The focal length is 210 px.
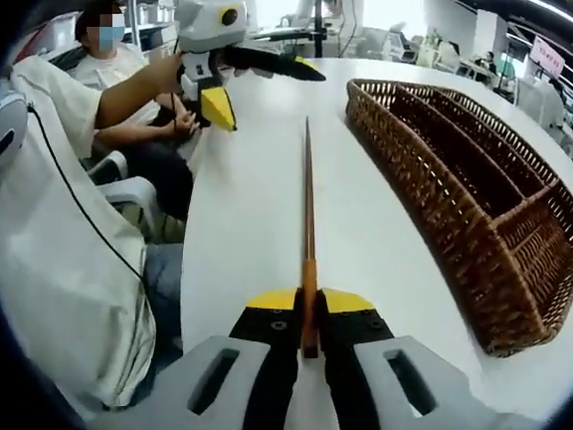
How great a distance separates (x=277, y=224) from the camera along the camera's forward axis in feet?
0.536

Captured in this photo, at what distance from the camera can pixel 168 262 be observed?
1.175ft

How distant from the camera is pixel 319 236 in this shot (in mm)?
153

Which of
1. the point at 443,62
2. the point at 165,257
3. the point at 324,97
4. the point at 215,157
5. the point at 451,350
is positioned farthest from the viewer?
the point at 443,62

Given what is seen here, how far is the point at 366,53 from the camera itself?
7.353 feet

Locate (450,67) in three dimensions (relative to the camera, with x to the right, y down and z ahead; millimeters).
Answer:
(2522, -2282, 1908)

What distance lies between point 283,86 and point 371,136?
0.270 meters

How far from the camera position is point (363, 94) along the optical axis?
198 mm

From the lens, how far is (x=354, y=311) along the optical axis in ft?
0.274

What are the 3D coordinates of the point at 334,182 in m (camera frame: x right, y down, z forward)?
(0.044, -0.029, 0.187)

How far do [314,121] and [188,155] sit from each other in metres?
0.685

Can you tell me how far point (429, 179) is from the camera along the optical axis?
5.13 inches

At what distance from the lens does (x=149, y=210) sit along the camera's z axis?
436mm

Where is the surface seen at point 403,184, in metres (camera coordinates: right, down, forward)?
(0.104, -0.026, 0.167)

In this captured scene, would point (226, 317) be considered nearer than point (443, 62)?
Yes

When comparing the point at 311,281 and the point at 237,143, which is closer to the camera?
the point at 311,281

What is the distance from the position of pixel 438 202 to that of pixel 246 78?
1.720ft

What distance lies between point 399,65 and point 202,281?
893mm

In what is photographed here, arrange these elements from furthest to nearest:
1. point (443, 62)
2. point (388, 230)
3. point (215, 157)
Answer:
point (443, 62) → point (215, 157) → point (388, 230)

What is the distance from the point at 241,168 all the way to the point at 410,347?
20.3 cm

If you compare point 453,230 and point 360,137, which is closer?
point 453,230

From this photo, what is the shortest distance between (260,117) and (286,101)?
0.073 m

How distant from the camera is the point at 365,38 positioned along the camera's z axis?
2113 mm
